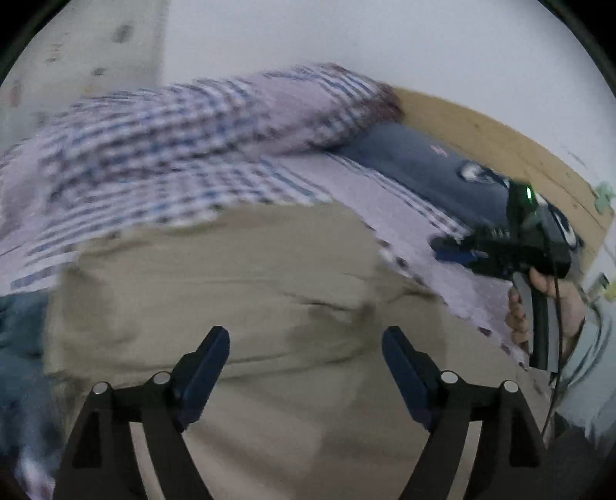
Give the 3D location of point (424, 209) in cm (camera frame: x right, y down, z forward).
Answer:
(33.7, -15.9, 58.5)

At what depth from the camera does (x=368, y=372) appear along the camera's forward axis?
22.2 centimetres

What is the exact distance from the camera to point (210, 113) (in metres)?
0.495

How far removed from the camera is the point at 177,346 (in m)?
0.204

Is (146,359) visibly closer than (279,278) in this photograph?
Yes

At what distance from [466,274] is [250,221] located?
417 millimetres

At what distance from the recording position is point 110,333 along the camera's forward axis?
195 mm

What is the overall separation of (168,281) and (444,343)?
0.362 metres

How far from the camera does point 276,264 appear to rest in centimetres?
31.6

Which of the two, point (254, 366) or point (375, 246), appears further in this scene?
point (375, 246)

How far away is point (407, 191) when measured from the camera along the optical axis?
0.659 m

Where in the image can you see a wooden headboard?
[501, 142]

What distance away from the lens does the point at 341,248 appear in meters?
0.373

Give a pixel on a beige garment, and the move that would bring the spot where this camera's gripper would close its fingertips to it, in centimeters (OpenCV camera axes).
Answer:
[238, 284], offset (-7.7, -1.3, 14.6)

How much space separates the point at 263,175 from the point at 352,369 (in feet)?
1.626

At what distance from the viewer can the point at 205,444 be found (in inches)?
5.49

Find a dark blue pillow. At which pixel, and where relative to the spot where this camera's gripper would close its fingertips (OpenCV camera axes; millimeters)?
(423, 161), offset (397, -383, 526)

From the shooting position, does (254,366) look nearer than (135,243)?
Yes

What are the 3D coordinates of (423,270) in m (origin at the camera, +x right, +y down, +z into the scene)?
(0.209, 0.006, 0.376)

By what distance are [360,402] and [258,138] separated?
0.676 meters

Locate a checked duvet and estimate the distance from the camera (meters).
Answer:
(173, 146), 0.482 meters
